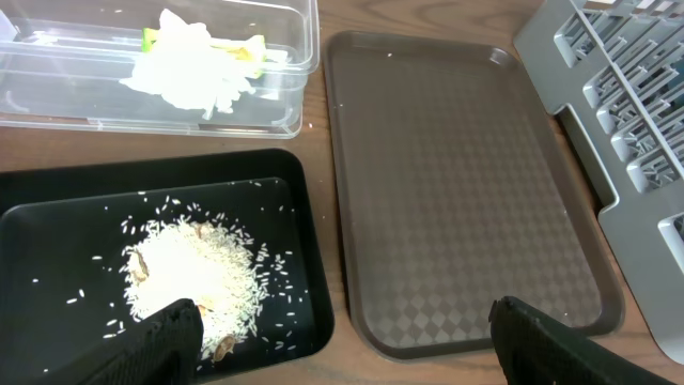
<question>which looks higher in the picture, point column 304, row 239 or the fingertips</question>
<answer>Point column 304, row 239.</answer>
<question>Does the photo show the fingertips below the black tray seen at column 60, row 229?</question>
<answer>Yes.</answer>
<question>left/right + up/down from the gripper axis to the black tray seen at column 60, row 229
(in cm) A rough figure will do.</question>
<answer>Left 25 centimetres, down 9 centimetres.</answer>
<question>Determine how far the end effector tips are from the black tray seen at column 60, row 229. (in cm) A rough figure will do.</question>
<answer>Around 32 centimetres.</answer>
